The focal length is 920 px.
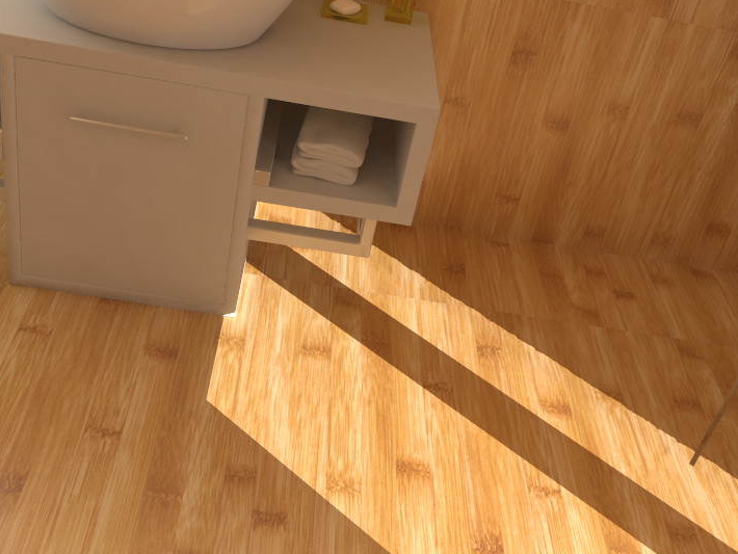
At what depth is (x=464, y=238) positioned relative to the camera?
243cm

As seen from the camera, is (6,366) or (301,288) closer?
(6,366)

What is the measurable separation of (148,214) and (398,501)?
75 centimetres

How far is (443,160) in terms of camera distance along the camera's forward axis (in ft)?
7.67

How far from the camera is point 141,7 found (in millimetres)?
1602

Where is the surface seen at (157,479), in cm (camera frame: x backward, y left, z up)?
(-163, 37, -35)

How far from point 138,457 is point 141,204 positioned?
1.65 feet

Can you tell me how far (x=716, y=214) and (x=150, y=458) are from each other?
1.60m

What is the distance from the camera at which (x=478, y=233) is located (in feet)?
8.09

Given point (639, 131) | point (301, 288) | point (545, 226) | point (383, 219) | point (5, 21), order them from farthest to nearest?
point (545, 226)
point (639, 131)
point (301, 288)
point (383, 219)
point (5, 21)

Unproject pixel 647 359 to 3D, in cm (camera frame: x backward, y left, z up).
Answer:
(-216, -65, -19)

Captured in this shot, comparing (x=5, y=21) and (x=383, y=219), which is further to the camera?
(x=383, y=219)

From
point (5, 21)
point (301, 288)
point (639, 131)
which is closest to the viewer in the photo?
point (5, 21)

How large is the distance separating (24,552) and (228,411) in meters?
0.46

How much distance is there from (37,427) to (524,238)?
1.35 meters

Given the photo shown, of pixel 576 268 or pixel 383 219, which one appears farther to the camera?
pixel 576 268

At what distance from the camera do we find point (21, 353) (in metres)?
1.80

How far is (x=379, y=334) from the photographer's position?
6.74 ft

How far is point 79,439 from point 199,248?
45cm

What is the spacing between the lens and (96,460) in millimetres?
1631

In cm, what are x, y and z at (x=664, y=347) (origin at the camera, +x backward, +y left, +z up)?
(-221, -71, -17)

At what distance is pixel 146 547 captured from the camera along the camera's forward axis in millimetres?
1513

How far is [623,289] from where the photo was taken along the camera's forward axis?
2380 millimetres
